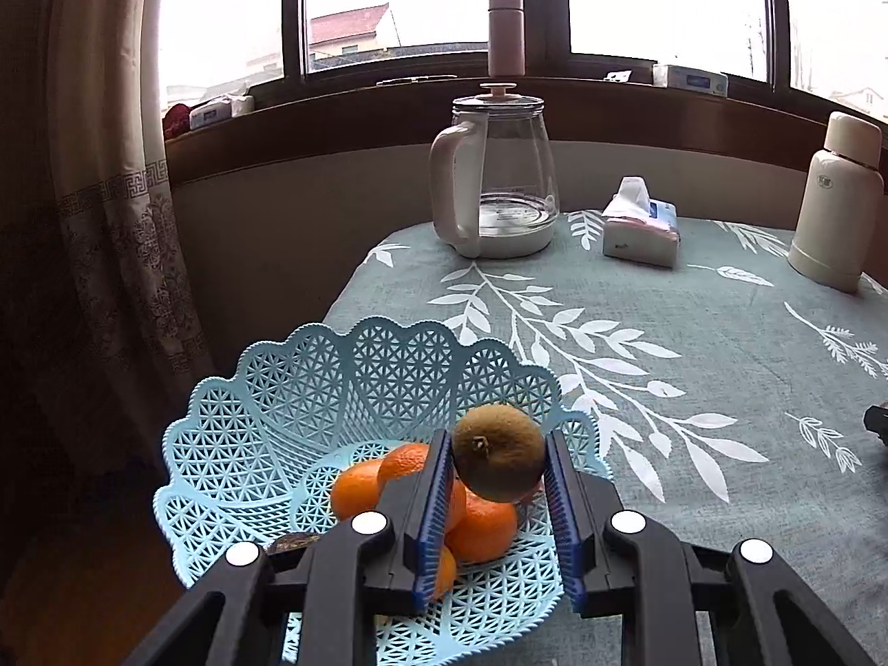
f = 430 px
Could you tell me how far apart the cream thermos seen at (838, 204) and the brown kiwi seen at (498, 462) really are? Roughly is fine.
23 inches
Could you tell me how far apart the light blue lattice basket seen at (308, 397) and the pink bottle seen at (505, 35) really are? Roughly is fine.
27 inches
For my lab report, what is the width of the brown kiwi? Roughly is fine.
1 inch
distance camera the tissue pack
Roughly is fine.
19 inches
